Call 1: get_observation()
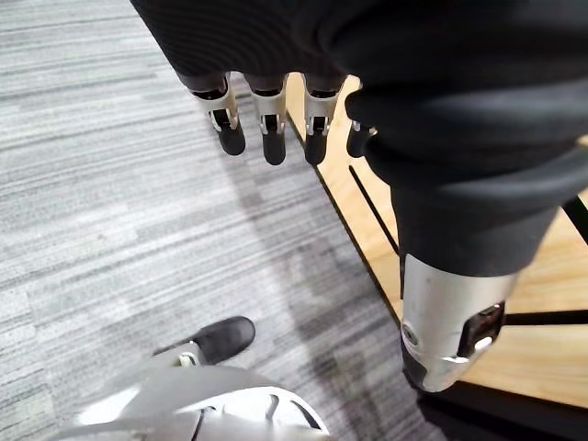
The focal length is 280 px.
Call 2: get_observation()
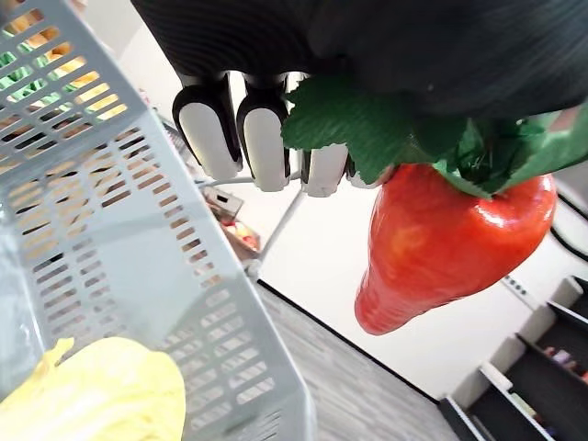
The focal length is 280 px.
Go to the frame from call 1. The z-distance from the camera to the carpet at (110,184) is 24 inches.
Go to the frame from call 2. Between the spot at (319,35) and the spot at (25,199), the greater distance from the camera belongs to the spot at (25,199).
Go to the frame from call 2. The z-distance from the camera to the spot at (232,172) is 5 inches.
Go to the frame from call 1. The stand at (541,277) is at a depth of 12 inches.
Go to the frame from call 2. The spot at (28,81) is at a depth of 8 inches.
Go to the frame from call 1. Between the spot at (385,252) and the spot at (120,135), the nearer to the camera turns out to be the spot at (385,252).
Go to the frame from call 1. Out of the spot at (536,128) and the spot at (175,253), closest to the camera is the spot at (536,128).
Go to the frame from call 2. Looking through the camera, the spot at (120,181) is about 10 inches away.
